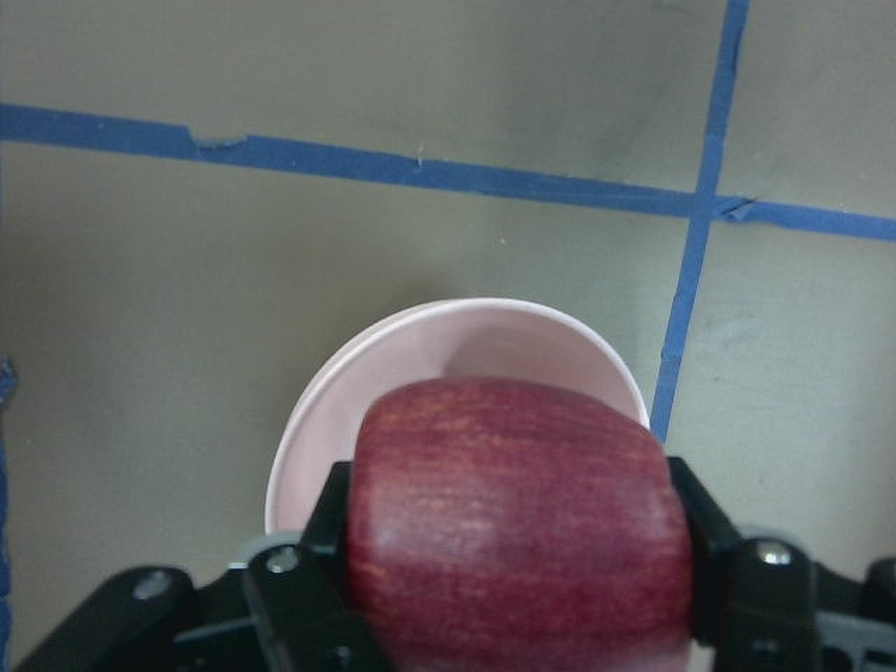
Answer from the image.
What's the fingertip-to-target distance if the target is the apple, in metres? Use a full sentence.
The apple is located 0.043m from the end effector's fingertips.
